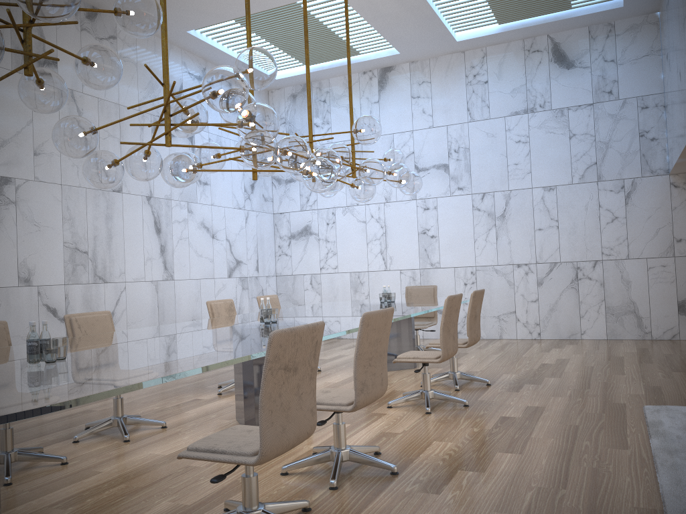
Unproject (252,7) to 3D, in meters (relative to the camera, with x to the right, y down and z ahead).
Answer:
(-1.27, -3.48, 8.29)

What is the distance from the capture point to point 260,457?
2523 mm

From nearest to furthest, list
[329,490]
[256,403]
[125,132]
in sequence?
1. [329,490]
2. [256,403]
3. [125,132]

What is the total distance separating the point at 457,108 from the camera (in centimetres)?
1037

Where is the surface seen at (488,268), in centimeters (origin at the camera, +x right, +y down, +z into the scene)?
(247, 19, 1012)

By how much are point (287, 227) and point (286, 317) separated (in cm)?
631

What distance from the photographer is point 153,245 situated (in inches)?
347

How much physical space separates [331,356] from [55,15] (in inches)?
271

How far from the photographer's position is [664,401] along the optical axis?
511 centimetres

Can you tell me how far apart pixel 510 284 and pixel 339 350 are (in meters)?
3.08

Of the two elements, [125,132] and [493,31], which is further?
[493,31]

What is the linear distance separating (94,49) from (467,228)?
763cm

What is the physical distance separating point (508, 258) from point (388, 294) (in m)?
3.36

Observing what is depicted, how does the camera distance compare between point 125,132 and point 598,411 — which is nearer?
point 598,411

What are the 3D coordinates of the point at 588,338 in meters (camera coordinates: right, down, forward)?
(3.90, 1.29, 9.45)

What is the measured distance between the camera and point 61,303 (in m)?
7.31

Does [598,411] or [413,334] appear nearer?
[598,411]

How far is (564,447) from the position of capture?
395 cm

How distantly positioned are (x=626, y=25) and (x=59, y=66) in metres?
8.26

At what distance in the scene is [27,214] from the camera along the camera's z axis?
6950 millimetres

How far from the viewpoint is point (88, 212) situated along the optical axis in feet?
25.4

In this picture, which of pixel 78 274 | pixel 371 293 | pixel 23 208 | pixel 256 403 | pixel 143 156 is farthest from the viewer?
pixel 371 293

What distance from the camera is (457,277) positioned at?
10.4 meters
